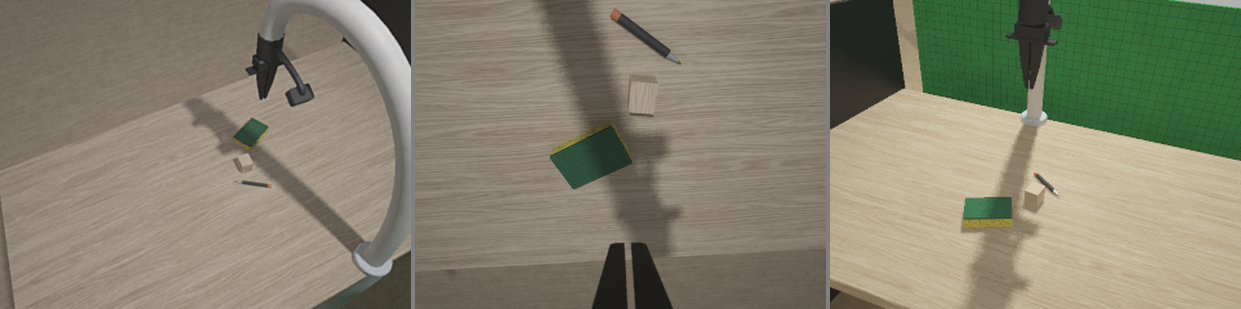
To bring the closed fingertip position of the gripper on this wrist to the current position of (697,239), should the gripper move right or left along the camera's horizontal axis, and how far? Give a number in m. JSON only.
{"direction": "right", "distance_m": 0.151}

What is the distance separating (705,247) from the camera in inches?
22.07

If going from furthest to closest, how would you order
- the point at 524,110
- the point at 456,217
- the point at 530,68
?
1. the point at 456,217
2. the point at 524,110
3. the point at 530,68

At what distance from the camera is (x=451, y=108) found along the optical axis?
1.320ft

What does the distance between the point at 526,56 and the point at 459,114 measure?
0.140 metres

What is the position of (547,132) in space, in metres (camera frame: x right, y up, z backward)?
(-0.114, 0.034, -0.425)

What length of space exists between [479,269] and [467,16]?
1510mm

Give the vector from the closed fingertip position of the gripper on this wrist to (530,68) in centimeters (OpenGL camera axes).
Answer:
(-12.7, 16.6, -23.6)

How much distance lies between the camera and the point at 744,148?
0.448m

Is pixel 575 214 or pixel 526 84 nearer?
pixel 526 84

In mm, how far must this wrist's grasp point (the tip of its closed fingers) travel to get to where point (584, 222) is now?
394

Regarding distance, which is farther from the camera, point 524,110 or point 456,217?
point 456,217

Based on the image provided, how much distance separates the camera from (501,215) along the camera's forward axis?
0.506 metres

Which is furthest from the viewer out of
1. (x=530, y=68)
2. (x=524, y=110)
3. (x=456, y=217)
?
(x=456, y=217)

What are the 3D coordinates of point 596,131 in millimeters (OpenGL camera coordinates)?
(-36, 34, -403)

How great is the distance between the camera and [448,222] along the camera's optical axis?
1.677ft

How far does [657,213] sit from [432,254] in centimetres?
46.1

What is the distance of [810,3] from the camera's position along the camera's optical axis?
13.60 inches

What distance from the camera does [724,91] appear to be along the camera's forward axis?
1.311ft

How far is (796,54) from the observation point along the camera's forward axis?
1.234 ft

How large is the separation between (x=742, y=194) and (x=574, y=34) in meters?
0.387

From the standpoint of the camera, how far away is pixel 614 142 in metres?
0.402

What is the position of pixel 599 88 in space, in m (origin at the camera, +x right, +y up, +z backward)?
(-0.030, 0.095, -0.393)

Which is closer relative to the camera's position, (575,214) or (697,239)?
(575,214)

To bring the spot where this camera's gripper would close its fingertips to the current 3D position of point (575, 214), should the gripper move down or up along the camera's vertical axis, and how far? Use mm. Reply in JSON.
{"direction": "down", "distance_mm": 64}

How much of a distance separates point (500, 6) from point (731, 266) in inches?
63.79

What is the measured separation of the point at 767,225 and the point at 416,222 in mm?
669
